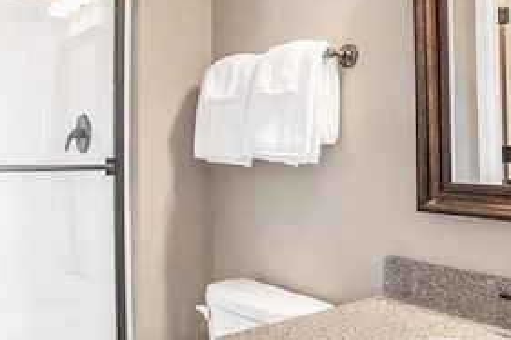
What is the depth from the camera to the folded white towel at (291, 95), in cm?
160.8
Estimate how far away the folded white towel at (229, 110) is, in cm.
187.4
